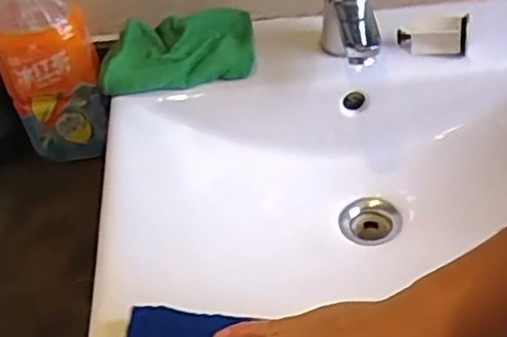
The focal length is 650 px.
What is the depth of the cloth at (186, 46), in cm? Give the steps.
Edge pixels: (102, 62), (254, 41)
Real span ≈ 15.0 cm
Span in pixels = √((254 − 102)² + (62 − 41)²) = 153 px
Depth = focal length × real span ÷ span in pixels = 650 × 15.0 ÷ 153 = 63.7 cm
